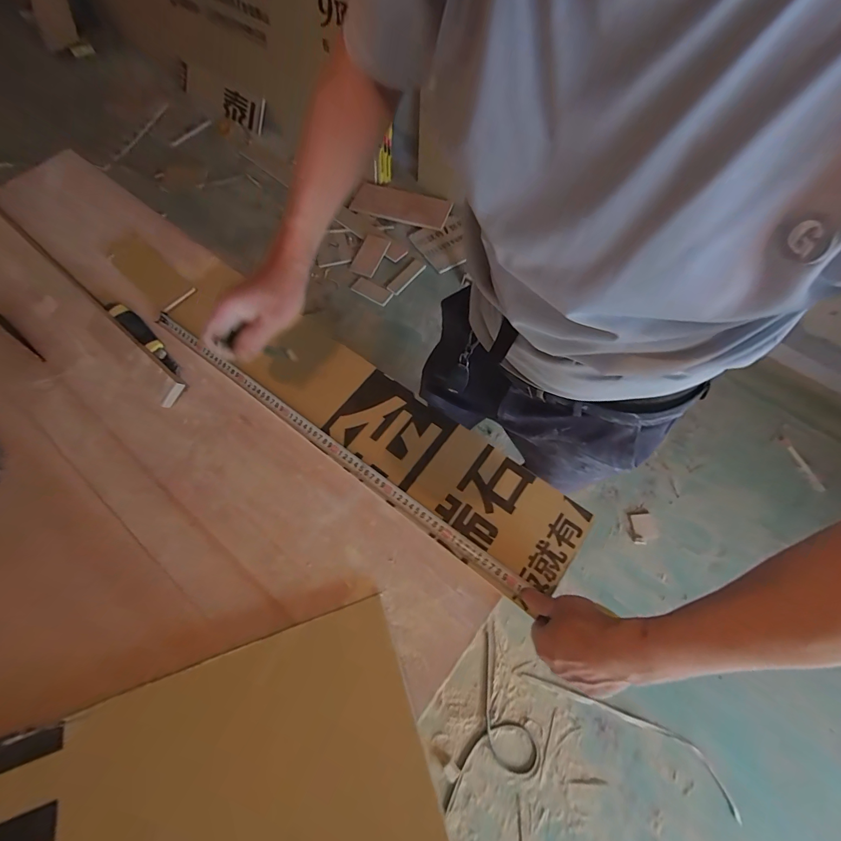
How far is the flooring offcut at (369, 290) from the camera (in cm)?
166.2
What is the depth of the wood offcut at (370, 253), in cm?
171.6
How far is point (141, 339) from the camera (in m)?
0.63
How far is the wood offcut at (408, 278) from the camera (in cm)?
170.0
